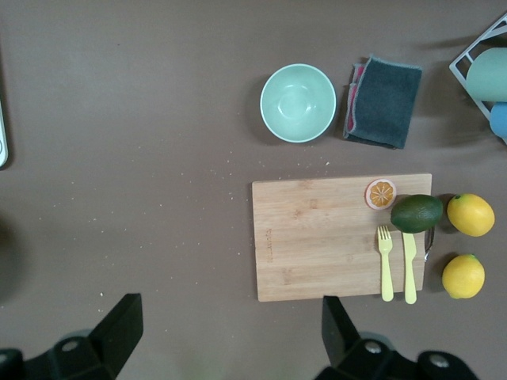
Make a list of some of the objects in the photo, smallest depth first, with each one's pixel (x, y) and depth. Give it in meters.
green avocado: [415, 214], 0.511 m
folded dark teal cloth: [382, 93], 0.518 m
mint green bowl: [298, 102], 0.520 m
white dish rack: [459, 67], 0.526 m
yellow lemon: [470, 214], 0.535 m
orange slice: [380, 194], 0.556 m
yellow lemon: [463, 277], 0.562 m
yellow fork: [385, 243], 0.570 m
wooden cutting board: [315, 238], 0.575 m
yellow knife: [409, 247], 0.581 m

